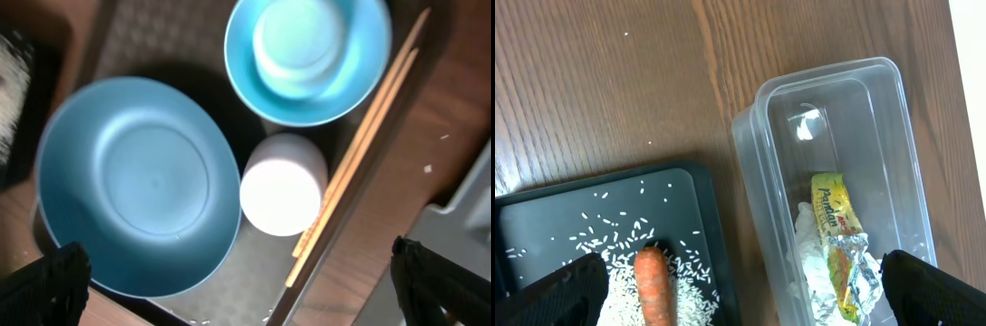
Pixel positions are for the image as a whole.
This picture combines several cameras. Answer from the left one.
1. Need the left-right offset of the wide blue bowl at 137,182 wrt the fingertips. Measure in centimeters. Reply in plain English.
Measured left/right from the fingertips, the wide blue bowl at 137,182 sits 10.1 centimetres left.
2. How far ahead of the fingertips is the wide blue bowl at 137,182, measured along the gripper's pointing direction? Measure in centimeters. Reply in plain English.
The axial distance from the jaws to the wide blue bowl at 137,182 is 20.8 centimetres.
